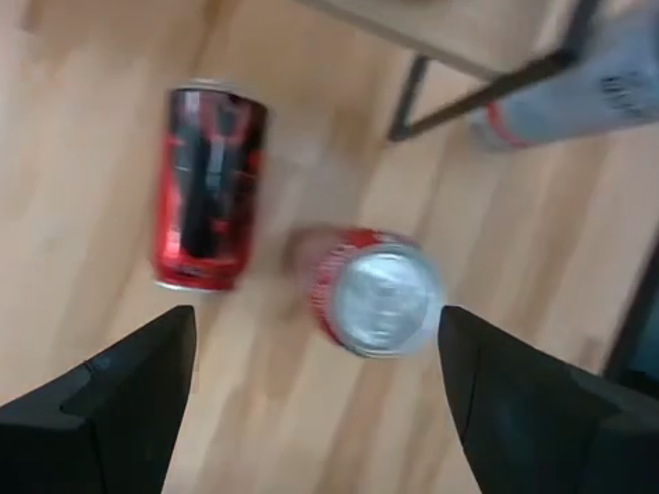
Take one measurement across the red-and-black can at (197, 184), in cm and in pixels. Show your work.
Actual size ≈ 5.6 cm
Opposite edges: (159, 180), (256, 191)
Apparent size = √((256 - 159)² + (191 - 180)²) = 98 px
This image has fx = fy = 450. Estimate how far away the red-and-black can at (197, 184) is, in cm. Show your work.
Depth = focal length · actual size / apparent size = 450 · 5.6 / 98 = 25.7 cm
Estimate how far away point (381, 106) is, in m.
0.318
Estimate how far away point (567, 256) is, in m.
0.337
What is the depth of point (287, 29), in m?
0.308
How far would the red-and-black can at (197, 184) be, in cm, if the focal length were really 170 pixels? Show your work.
Depth = focal length · actual size / apparent size = 170 · 5.6 / 98 = 9.7 cm
